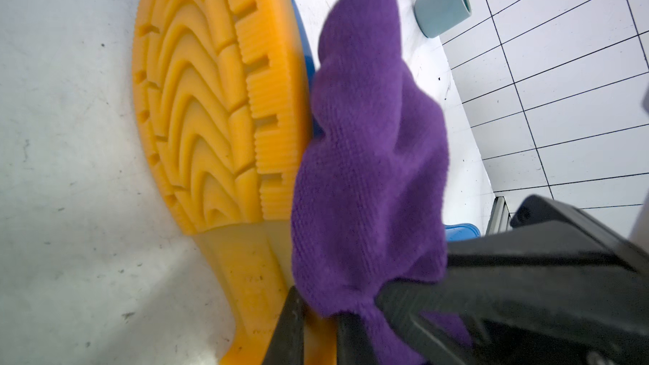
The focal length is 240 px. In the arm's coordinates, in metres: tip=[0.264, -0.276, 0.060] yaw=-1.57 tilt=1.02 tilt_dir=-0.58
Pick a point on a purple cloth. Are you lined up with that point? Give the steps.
Purple cloth: at (361, 117)
Spot straight below the gripper: (308, 295)
Offset right in the image ≈ -0.026 m (as if seen from straight overhead; perspective puts the point's pixel right of the landing spot)
Offset up in the image ≈ 0.045 m
Image right, in the arm's axes = (cos(yaw), sin(yaw)) = (cos(-1.57), sin(-1.57)) = (0.001, -1.000)
Image up, in the arm's axes = (-sin(yaw), cos(yaw)) = (1.000, 0.001)
Move = offset right × image right + offset up × image up = -0.026 × (0.001, -1.000) + 0.045 × (1.000, 0.001) = (0.045, 0.026) m
Goal = tip + move = (0.264, -0.276) + (0.045, 0.026) = (0.309, -0.250) m
Distance to move = √(0.045² + 0.026²) = 0.052 m
Lined up (within 0.02 m)? 0.052 ≥ 0.02, so no
